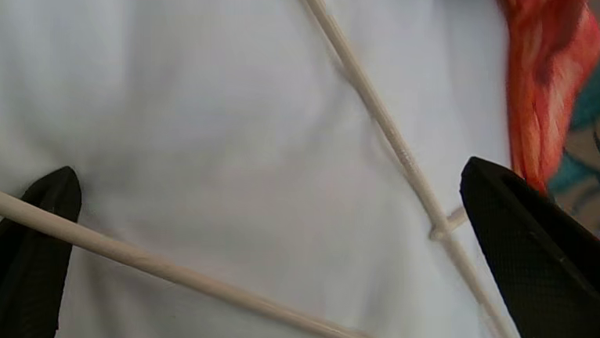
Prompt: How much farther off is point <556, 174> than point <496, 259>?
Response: 5 inches.

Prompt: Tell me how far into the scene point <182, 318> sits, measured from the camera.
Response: 4 inches.

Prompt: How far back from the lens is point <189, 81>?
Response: 4 inches.

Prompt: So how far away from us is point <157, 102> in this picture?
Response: 4 inches.

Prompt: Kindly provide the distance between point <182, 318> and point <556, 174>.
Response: 7 inches.

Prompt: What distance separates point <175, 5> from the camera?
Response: 5 inches.

